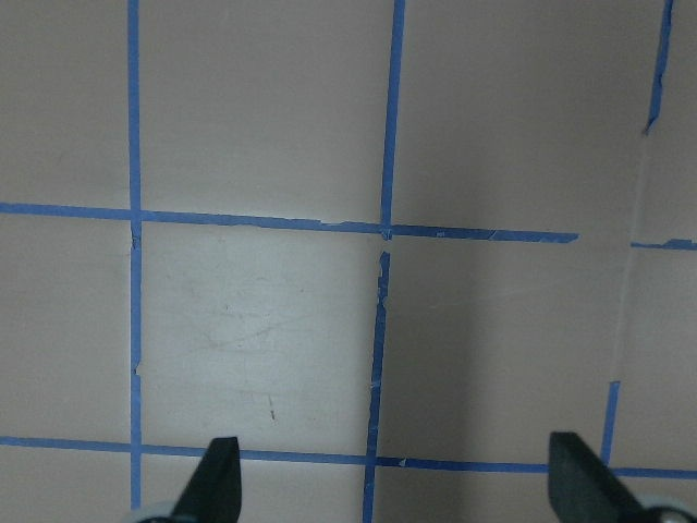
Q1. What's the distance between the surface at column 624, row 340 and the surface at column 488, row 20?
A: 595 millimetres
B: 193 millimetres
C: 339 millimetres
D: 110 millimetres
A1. C

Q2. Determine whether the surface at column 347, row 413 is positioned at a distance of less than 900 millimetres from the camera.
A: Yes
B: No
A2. A

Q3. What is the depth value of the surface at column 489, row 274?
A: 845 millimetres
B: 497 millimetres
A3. B

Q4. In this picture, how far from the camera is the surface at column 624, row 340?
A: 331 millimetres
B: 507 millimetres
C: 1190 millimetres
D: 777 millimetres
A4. B

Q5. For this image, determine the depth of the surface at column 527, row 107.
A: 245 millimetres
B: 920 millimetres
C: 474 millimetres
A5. C

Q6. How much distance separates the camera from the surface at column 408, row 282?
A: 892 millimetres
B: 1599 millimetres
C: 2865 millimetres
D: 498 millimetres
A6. D

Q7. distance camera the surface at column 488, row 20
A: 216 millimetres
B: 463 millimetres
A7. B

